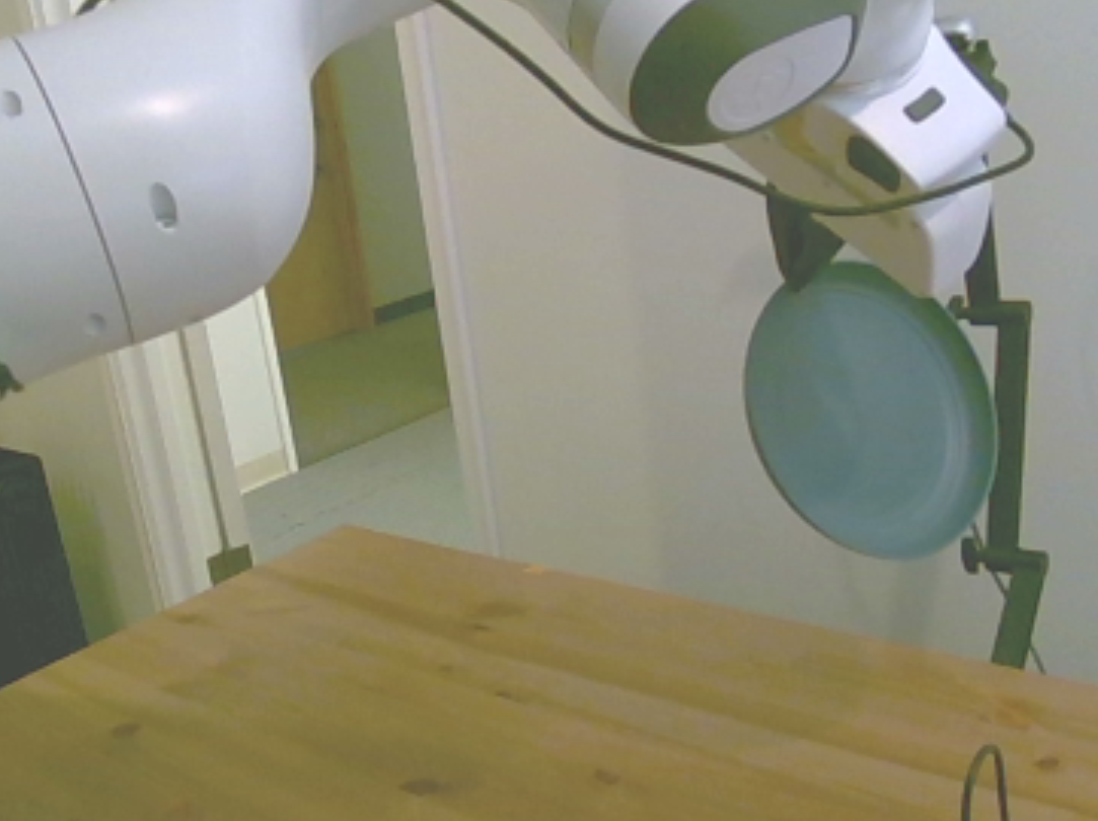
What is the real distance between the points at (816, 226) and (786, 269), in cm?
6.3
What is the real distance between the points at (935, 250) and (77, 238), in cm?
40.2
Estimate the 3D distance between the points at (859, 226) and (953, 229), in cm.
6.1
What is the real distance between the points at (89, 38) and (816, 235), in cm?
43.3
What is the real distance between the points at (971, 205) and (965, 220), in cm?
0.8
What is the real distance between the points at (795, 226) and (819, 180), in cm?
6.6
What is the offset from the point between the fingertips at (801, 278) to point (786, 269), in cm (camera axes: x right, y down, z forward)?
-1.3, -0.4, -1.6
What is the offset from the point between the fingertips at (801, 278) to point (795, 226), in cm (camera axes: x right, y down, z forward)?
-1.7, -2.5, -5.7
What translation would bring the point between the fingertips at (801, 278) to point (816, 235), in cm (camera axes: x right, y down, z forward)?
-0.8, -1.8, -7.0
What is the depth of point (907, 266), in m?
0.62
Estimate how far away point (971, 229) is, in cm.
58.9
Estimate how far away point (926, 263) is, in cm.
59.5
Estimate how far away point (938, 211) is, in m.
0.57
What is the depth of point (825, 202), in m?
0.64
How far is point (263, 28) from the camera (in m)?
0.41
